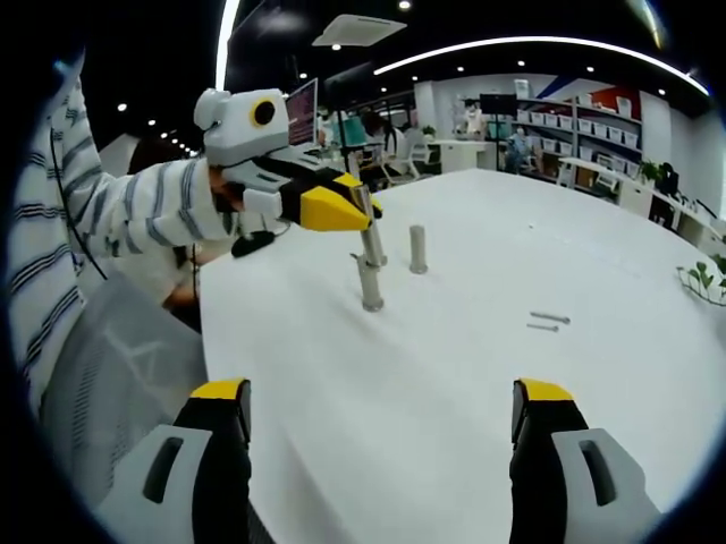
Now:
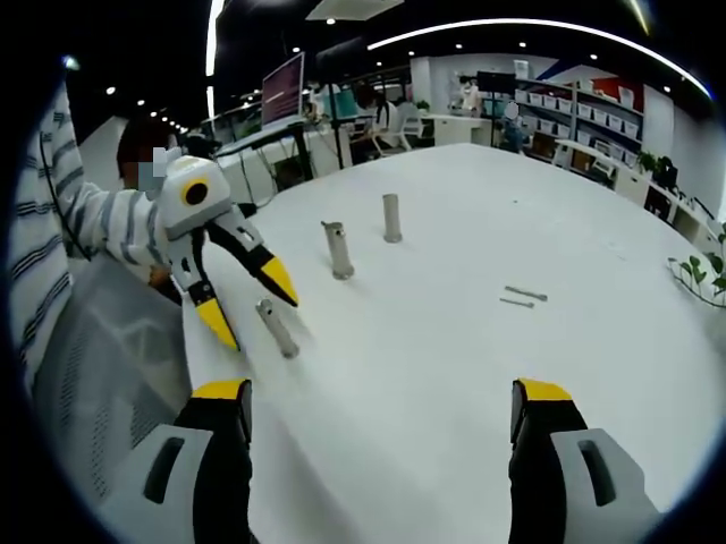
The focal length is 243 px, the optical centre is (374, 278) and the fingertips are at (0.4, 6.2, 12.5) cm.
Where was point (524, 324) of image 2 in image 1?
[549, 348]
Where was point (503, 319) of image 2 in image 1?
[529, 344]
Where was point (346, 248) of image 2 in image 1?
[376, 280]
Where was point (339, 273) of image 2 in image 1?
[369, 305]
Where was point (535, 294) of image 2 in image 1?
[559, 317]
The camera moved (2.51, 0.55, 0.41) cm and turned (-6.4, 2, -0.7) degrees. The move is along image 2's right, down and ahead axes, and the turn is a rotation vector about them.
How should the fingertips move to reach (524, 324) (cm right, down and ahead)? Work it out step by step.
Same point in image 1: (549, 348)
Lens distortion: too large to triangulate
Depth ≈ 20.0 cm
Right of the camera ≈ 14.6 cm
Down from the camera ≈ 4.5 cm
From the fingertips = (right, down, depth) - fingertips = (14.6, 4.5, 20.0) - (0.4, 6.2, 12.5) = (14.2, -1.7, 7.5) cm
Between the fingers? no
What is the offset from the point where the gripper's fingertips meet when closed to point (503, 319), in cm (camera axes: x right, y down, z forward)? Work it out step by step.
Same point in image 1: (529, 344)
Lens distortion: too large to triangulate
Depth ≈ 20.9 cm
Right of the camera ≈ 12.6 cm
Down from the camera ≈ 4.0 cm
From the fingertips = (right, down, depth) - fingertips = (12.6, 4.0, 20.9) - (0.4, 6.2, 12.5) = (12.2, -2.2, 8.4) cm
Between the fingers? no
